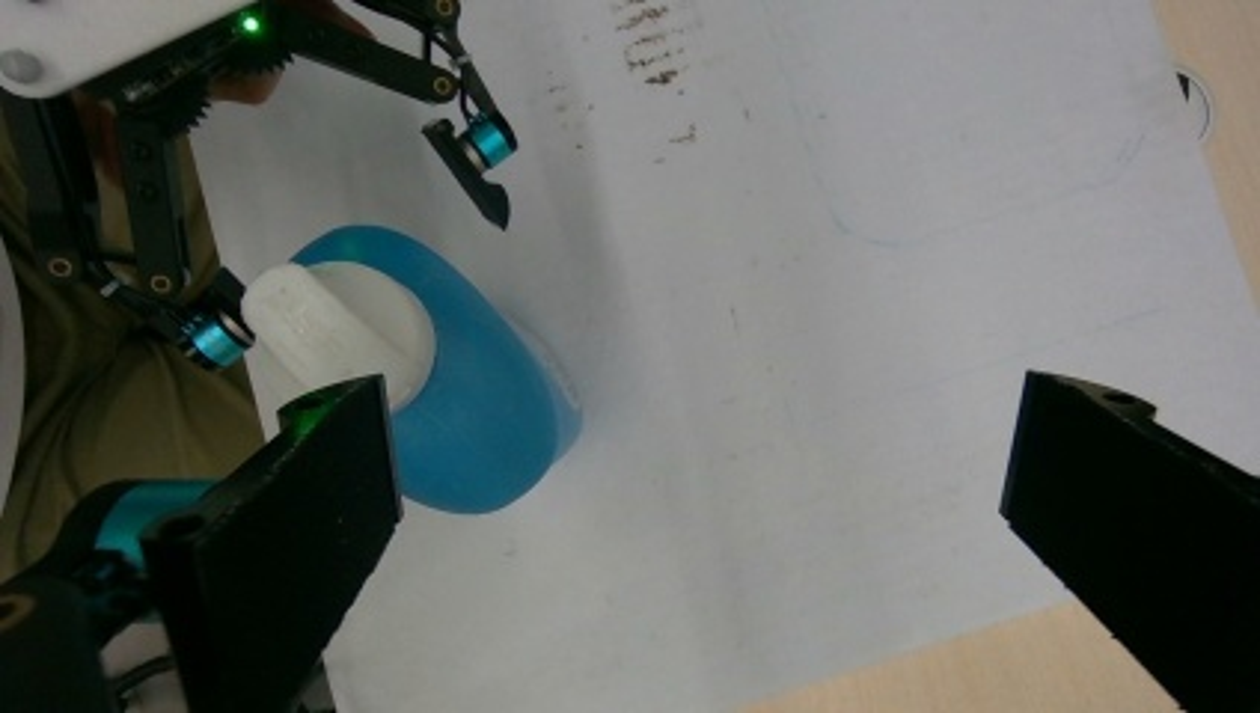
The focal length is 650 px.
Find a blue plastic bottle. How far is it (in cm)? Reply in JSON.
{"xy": [488, 423], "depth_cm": 15.4}
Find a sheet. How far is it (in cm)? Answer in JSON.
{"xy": [863, 200], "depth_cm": 32.9}
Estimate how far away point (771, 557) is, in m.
0.311
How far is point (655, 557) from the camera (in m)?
0.311
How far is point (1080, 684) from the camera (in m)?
0.316
